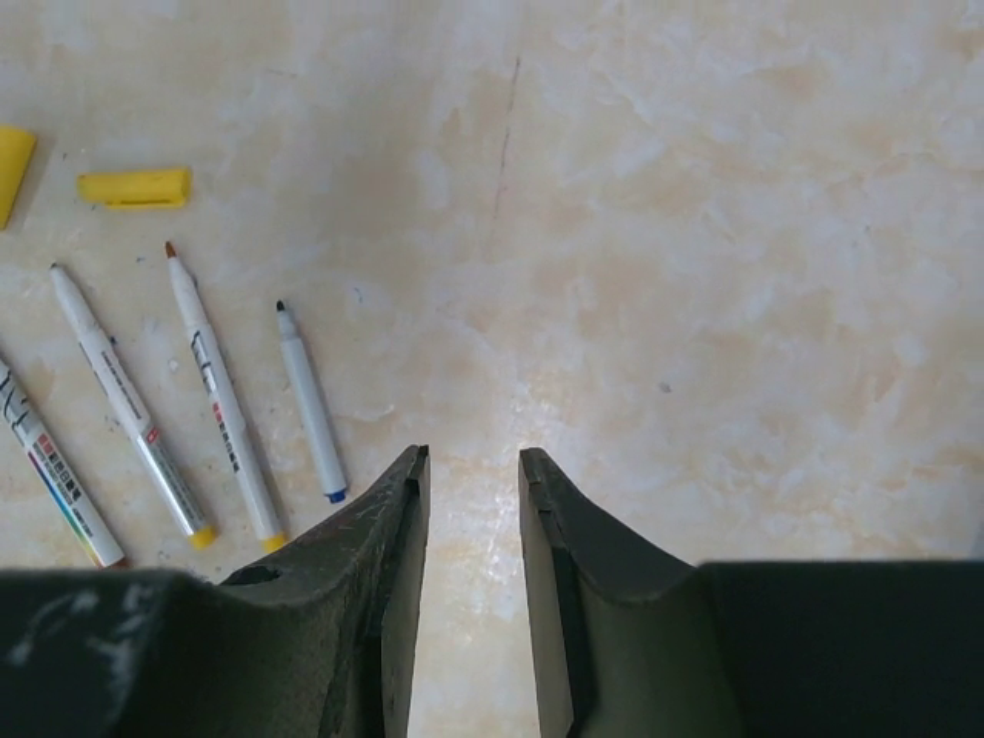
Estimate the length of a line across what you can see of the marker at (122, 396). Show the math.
Actual span ≈ 13.0 cm
Opposite edges: (51, 266), (205, 546)
Span in pixels = sqrt((205 - 51)^2 + (546 - 266)^2) = 320 px
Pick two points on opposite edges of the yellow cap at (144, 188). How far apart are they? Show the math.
Actual span ≈ 4.2 cm
Opposite edges: (79, 193), (191, 186)
Span in pixels = sqrt((191 - 79)^2 + (193 - 186)^2) = 112 px
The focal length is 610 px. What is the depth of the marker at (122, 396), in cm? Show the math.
Depth = focal length * actual span / span in pixels = 610 * 13.0 / 320 = 24.8 cm
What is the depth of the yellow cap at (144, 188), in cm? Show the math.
Depth = focal length * actual span / span in pixels = 610 * 4.2 / 112 = 22.9 cm
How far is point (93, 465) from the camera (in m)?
0.253
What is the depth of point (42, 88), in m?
0.238
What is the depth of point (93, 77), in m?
0.239
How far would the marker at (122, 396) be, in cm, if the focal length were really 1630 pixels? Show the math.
Depth = focal length * actual span / span in pixels = 1630 * 13.0 / 320 = 66.2 cm
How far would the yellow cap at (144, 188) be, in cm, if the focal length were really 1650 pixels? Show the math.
Depth = focal length * actual span / span in pixels = 1650 * 4.2 / 112 = 61.9 cm
